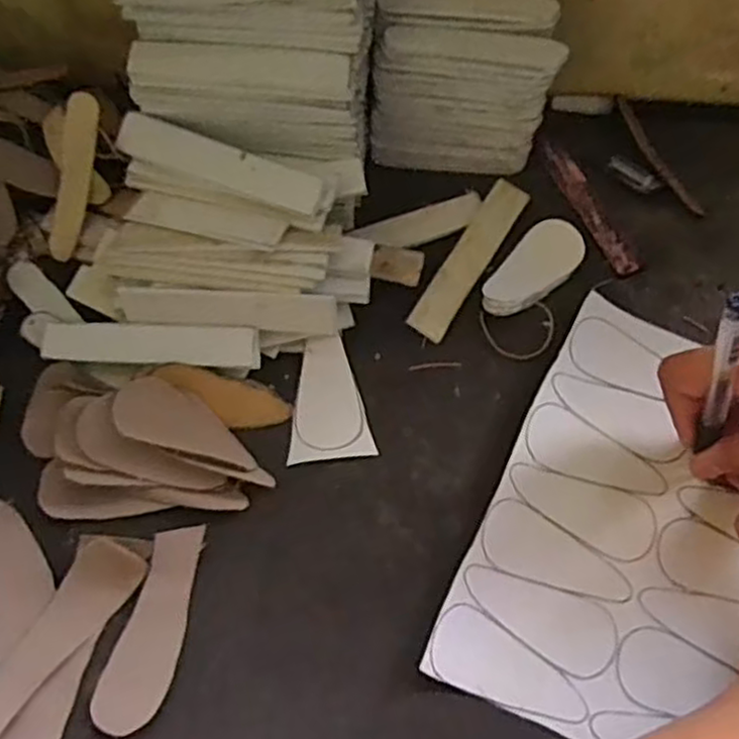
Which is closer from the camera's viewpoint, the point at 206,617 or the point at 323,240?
the point at 206,617

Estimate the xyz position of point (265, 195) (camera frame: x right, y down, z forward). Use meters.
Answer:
(-0.051, -0.086, 0.356)

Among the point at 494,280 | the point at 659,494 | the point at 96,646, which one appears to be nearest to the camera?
the point at 96,646

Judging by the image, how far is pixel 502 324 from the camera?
383mm

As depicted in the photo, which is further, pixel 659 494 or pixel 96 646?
pixel 659 494

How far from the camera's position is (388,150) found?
16.60 inches

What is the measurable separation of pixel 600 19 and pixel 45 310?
0.335 m

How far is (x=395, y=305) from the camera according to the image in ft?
1.263

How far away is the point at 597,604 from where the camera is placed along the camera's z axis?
32.4 cm

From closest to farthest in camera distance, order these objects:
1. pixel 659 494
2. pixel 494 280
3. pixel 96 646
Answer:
pixel 96 646
pixel 659 494
pixel 494 280

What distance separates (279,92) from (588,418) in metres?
0.221

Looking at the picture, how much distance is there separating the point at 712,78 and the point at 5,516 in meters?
0.442

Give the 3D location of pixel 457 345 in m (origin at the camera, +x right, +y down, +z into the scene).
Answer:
(0.046, -0.012, 0.381)

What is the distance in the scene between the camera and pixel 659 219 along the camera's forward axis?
413 mm

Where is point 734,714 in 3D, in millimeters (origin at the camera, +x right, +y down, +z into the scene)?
(125, 118, 249)

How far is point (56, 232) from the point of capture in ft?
1.291

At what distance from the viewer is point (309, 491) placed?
13.57 inches

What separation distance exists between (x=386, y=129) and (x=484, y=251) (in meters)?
0.089

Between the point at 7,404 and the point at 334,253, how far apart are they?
176 mm

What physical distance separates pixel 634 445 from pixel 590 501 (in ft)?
0.129

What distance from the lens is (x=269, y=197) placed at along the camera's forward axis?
35.6 centimetres

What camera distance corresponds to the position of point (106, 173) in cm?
38.9

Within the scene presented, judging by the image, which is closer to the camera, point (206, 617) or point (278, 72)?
point (206, 617)
